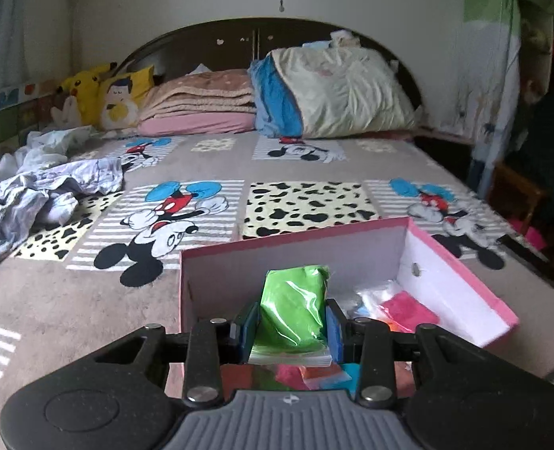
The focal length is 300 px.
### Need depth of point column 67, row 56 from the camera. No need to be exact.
~131 cm

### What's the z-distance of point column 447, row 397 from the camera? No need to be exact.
~5 cm

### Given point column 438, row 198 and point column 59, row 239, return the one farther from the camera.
Point column 438, row 198

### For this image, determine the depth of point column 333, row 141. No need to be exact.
~105 cm

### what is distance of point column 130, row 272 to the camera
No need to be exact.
~41 cm

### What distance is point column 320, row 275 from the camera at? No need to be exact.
~15 cm

